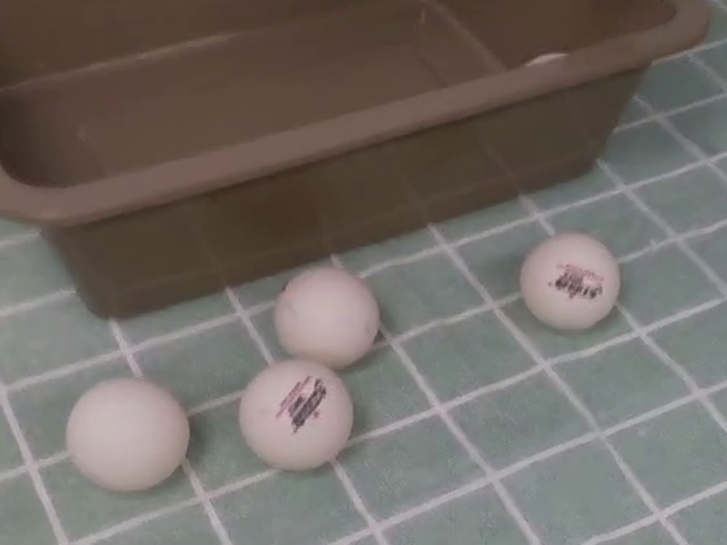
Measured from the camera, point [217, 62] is 0.589 m away.
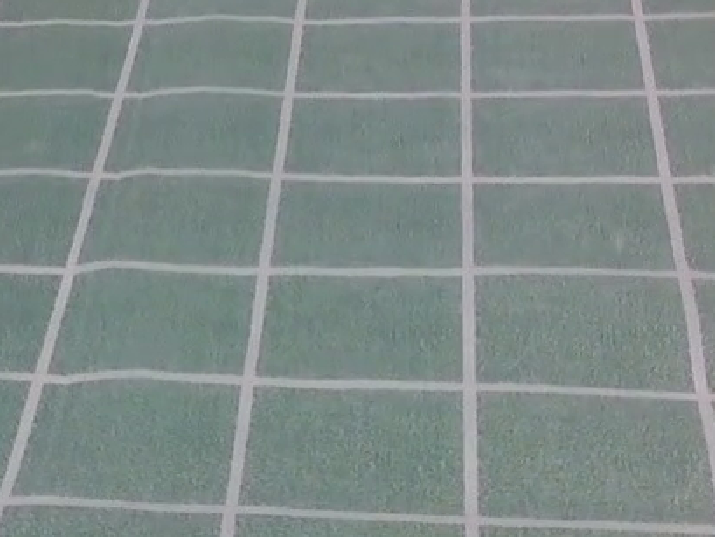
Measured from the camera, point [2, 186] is 0.396 m away.
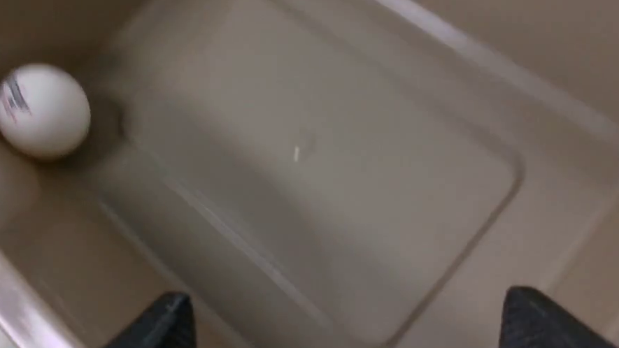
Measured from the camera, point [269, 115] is 0.276 m away.
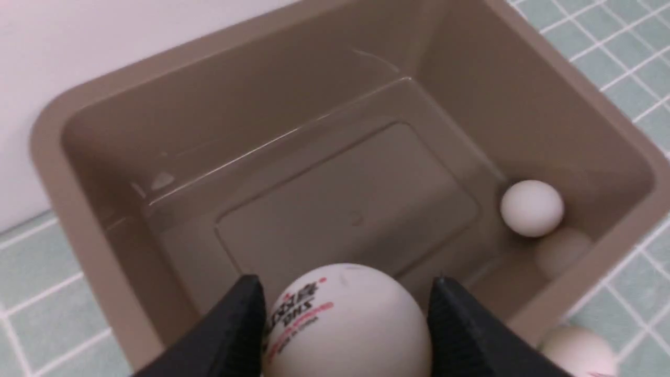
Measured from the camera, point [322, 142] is 0.356 m away.
